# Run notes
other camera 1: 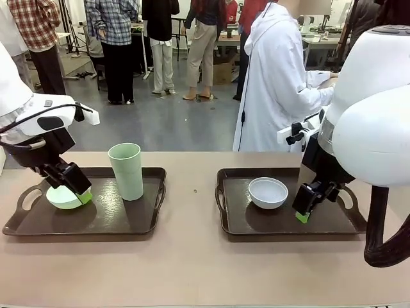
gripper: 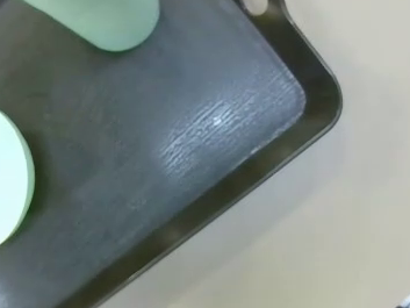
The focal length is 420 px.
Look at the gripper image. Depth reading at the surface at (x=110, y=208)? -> 13 inches.
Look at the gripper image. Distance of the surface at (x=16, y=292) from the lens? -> That's 12 inches.
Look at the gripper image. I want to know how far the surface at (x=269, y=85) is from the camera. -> The depth is 13 inches.
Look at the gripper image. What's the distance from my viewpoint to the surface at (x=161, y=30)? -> 13 inches or so.
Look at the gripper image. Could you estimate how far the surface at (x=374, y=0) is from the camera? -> Approximately 14 inches.
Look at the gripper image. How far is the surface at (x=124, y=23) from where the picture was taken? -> Estimated at 10 inches.
